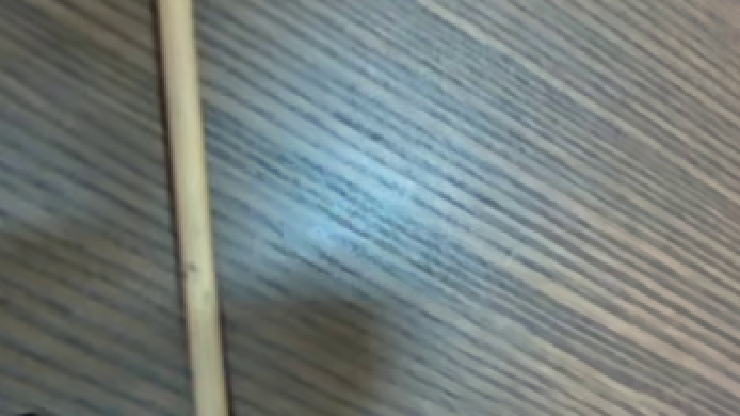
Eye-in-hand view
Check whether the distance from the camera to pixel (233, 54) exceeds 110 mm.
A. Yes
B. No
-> A
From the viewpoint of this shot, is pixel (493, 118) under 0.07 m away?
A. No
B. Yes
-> A
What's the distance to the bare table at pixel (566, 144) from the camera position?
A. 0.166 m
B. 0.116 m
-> A
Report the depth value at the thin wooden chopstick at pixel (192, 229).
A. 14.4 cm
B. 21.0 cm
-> A
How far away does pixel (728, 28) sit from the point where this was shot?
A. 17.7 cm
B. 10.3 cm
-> A
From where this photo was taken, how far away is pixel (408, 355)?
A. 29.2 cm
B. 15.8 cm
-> B
